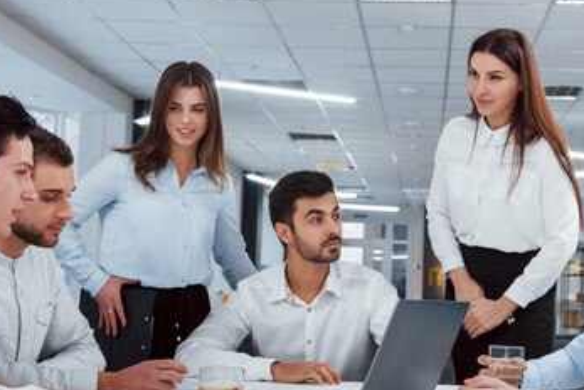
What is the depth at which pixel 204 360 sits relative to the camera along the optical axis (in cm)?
227

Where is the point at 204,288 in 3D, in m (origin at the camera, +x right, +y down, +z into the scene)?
(-0.29, 0.31, 3.02)

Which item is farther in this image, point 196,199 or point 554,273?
point 196,199

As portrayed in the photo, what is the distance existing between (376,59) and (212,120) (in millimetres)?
5282

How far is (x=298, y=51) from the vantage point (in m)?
7.86

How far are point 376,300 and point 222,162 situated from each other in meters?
0.75

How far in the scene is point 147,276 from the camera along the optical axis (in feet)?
9.57

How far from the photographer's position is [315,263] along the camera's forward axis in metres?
2.61

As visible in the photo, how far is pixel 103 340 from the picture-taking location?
2799 mm

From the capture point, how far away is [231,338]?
2.51 m

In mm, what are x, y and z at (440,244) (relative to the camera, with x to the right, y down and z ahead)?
(433, 145, 2626)

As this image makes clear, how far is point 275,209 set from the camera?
2.75 metres

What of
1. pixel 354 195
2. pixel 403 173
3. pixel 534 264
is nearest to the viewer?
pixel 534 264

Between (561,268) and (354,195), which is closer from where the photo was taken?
(561,268)

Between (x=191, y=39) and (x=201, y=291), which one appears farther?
(x=191, y=39)

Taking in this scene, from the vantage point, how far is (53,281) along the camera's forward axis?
2.41 m

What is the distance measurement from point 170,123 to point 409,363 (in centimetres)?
145

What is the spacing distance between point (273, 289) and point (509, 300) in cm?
66

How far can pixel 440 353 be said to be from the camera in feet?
5.94

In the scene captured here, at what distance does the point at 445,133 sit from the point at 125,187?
104cm

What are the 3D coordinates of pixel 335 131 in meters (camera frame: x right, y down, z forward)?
(0.57, -0.82, 11.79)

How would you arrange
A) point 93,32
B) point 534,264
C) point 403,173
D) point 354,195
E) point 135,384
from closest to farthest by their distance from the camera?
point 135,384, point 534,264, point 93,32, point 403,173, point 354,195

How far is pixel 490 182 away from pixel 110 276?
123cm
